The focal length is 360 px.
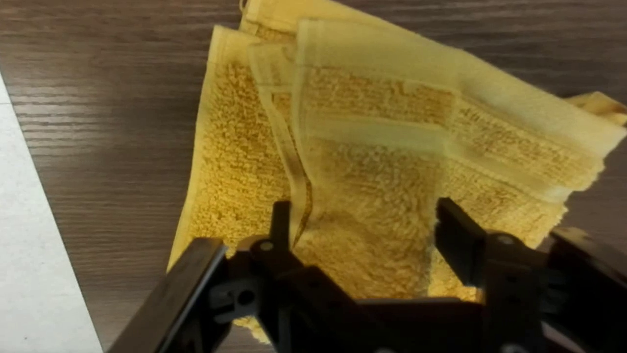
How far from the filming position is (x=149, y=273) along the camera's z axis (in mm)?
204

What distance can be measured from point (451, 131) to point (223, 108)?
3.79 inches

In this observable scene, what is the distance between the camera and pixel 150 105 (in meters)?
0.16

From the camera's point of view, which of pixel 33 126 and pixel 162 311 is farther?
pixel 33 126

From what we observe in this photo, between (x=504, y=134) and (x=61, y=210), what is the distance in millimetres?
217

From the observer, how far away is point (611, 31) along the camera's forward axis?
144 millimetres

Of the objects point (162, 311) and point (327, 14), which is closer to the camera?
point (162, 311)

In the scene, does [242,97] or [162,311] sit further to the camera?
[242,97]

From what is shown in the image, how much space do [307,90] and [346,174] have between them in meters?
0.04

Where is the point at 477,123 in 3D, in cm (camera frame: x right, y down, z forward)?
(6.9, -2.3, 15.1)

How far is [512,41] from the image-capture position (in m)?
0.15

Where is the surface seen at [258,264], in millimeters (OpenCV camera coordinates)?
(-17, 28, 113)

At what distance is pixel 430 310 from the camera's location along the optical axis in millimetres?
91

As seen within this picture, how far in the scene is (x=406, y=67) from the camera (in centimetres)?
14.2

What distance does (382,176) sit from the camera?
0.15 metres

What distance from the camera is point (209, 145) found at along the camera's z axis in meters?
0.16

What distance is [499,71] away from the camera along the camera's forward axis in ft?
0.47

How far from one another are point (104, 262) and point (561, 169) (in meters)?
0.23

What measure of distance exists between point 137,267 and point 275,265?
131 mm

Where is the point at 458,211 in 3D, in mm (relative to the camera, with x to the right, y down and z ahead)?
(58, 14, 143)
